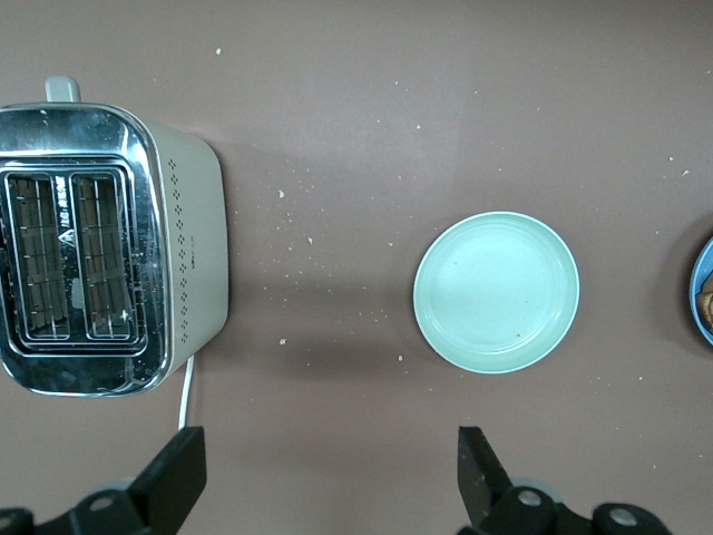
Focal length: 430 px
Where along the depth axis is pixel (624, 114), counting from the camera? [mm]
The camera is 501mm from pixel (624, 114).
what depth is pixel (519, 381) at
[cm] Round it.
About 56cm from the camera.
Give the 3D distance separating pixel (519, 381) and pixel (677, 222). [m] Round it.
0.27m
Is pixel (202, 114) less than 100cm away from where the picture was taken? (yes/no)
Yes.
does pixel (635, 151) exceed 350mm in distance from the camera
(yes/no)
Yes.
